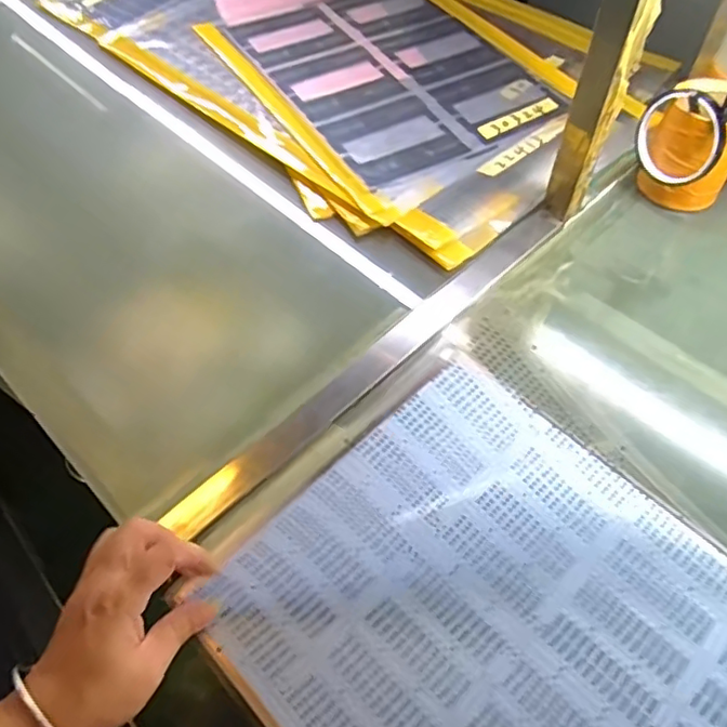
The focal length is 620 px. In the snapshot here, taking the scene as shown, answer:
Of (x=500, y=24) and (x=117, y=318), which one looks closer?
(x=117, y=318)

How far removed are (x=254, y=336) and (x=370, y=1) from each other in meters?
0.58

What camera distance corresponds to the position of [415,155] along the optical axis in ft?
2.23

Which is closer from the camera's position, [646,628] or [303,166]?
[646,628]

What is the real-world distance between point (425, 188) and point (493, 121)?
136 millimetres

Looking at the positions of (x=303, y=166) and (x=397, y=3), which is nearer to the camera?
(x=303, y=166)

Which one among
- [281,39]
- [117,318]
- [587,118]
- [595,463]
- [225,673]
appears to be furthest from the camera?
[281,39]

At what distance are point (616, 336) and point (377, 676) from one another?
0.34 metres

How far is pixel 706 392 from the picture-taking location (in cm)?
51.4

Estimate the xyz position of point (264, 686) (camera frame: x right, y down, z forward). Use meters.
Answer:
(-0.063, 0.205, 0.398)

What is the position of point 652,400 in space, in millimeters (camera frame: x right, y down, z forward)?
(239, 31, 513)

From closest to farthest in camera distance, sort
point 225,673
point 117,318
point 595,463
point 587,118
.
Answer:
point 225,673 < point 595,463 < point 587,118 < point 117,318

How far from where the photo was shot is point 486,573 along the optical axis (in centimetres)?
42.8

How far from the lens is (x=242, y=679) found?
0.40m

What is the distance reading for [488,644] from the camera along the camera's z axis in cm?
40.9

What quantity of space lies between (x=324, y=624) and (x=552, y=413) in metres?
0.21

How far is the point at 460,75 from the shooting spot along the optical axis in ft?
2.48

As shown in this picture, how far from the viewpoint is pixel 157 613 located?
40.2cm

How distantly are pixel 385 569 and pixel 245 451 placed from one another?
14.8cm

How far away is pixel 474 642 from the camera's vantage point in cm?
40.9

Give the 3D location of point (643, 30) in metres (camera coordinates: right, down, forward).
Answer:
(0.216, -0.257, 0.478)

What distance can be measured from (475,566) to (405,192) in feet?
1.25

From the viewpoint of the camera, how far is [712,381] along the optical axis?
0.52 metres
